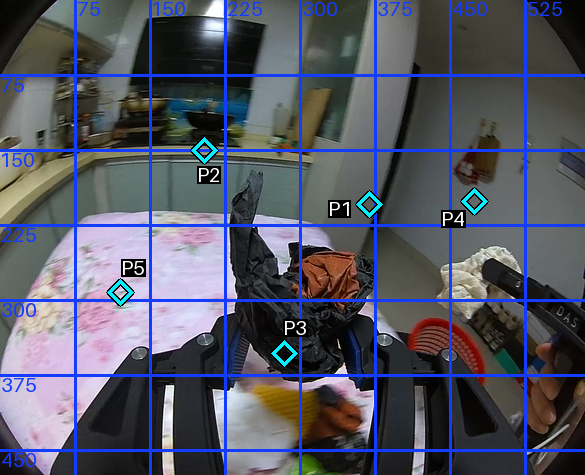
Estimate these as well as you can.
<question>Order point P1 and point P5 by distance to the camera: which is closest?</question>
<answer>Point P5</answer>
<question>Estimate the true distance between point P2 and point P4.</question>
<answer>79.9 inches</answer>
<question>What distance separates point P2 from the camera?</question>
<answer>38.0 inches</answer>
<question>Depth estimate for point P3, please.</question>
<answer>2.9 inches</answer>
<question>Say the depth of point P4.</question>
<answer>56.5 inches</answer>
